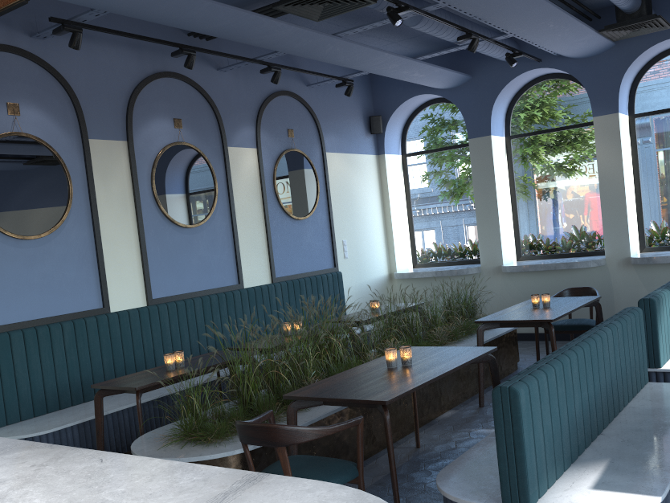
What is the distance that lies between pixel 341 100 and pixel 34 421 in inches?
227

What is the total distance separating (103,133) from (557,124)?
5.68 meters

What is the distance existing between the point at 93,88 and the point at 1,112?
36.4 inches

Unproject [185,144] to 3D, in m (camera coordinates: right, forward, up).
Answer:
(-1.48, 7.18, 1.07)

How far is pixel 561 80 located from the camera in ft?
29.8

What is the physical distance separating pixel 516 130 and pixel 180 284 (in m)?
5.03

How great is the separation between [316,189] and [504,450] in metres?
6.34

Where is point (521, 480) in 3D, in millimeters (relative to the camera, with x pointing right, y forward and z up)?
(747, 2806, -917)

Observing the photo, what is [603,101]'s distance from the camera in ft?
27.4

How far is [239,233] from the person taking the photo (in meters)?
7.75

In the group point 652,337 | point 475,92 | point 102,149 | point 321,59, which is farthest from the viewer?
point 475,92

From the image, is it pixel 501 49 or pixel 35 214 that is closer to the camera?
pixel 35 214

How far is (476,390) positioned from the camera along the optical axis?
21.7 ft

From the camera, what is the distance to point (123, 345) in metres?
6.32

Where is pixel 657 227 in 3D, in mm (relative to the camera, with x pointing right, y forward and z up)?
(3913, 8557, 288)

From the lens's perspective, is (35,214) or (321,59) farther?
(321,59)

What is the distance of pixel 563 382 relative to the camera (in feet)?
10.5

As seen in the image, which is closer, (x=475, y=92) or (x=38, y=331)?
(x=38, y=331)

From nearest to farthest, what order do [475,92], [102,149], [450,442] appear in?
[450,442]
[102,149]
[475,92]

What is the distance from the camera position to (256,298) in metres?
7.77

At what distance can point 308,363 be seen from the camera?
5.04m

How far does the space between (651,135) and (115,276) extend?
635 centimetres

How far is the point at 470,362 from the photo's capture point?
4413 millimetres
